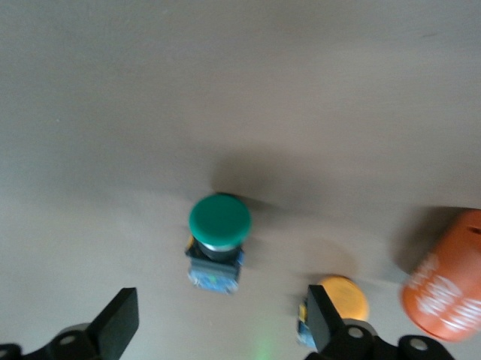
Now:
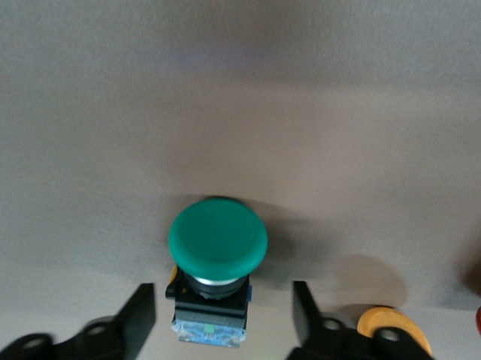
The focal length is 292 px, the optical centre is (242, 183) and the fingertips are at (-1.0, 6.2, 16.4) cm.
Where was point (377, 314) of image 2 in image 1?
[333, 281]
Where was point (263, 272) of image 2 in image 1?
[252, 242]
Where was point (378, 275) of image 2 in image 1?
[333, 253]
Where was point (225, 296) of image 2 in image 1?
[223, 259]
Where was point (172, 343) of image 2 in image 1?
[188, 289]
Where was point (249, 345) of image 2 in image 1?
[241, 294]
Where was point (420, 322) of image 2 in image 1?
[364, 289]
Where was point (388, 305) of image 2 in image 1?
[342, 275]
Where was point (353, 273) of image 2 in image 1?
[316, 250]
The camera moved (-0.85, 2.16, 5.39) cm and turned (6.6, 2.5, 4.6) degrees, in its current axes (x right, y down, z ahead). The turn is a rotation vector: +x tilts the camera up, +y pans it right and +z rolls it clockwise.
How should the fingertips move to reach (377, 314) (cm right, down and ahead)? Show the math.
Same point in image 1: (333, 281)
Lens distortion: small
Corrected for the turn = (333, 281) rotated by (-6.6, -2.5, -4.6) degrees = (332, 311)
Parallax in x = 332 − 377 = -45 px
Pixels from centre = 332 − 242 = 90 px
Depth = (focal length × move right − pixels from centre × move ahead) / parallax = (292 × (-0.85) − 90 × 5.39) / (-45) = (-248.2 − 485.1) / (-45) = -733.3 / (-45) = 16.3 cm
Right of the camera = (x − centre x) × depth / focal length = (377 − 242) × 16.3 / 292 = 7.5 cm
Down from the camera = (y − centre y) × depth / focal length = (314 − 183) × 16.3 / 292 = 7.3 cm
Offset = (right, down, depth) − fingertips = (7.5, 7.3, 16.3) − (-1.0, 6.2, 16.4) = (8.5, 1.1, -0.1) cm
Between the fingers? no
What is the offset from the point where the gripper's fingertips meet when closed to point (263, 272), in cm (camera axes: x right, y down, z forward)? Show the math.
Same point in image 1: (252, 242)
Lens distortion: small
Corrected for the turn = (252, 242) rotated by (-6.6, -2.5, -4.6) degrees = (246, 277)
Parallax in x = 246 − 263 = -17 px
Pixels from centre = 246 − 242 = 4 px
Depth = (focal length × move right − pixels from centre × move ahead) / parallax = (292 × (-0.85) − 4 × 5.39) / (-17) = (-248.2 − 21.56) / (-17) = -269.76 / (-17) = 15.9 cm
Right of the camera = (x − centre x) × depth / focal length = (263 − 242) × 15.9 / 292 = 1.1 cm
Down from the camera = (y − centre y) × depth / focal length = (272 − 183) × 15.9 / 292 = 4.8 cm
Offset = (right, down, depth) − fingertips = (1.1, 4.8, 15.9) − (-1.0, 6.2, 16.4) = (2.1, -1.4, -0.5) cm
Between the fingers? maybe
